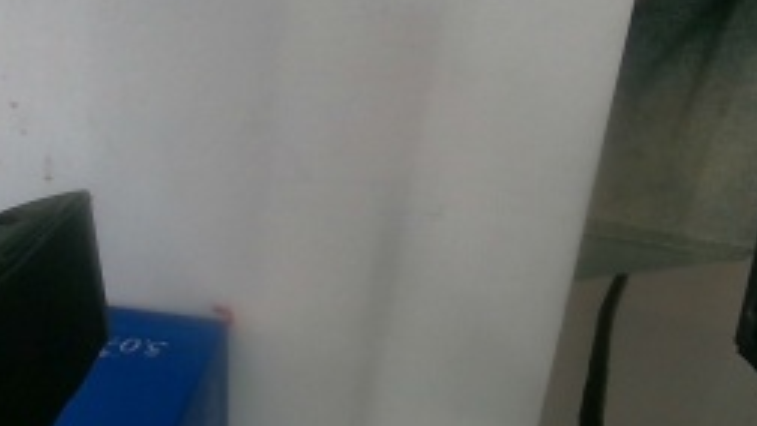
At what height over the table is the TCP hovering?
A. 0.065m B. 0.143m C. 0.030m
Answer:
B.
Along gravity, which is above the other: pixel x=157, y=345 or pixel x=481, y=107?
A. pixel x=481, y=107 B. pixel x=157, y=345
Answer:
B.
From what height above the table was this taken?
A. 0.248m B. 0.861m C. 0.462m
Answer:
A.
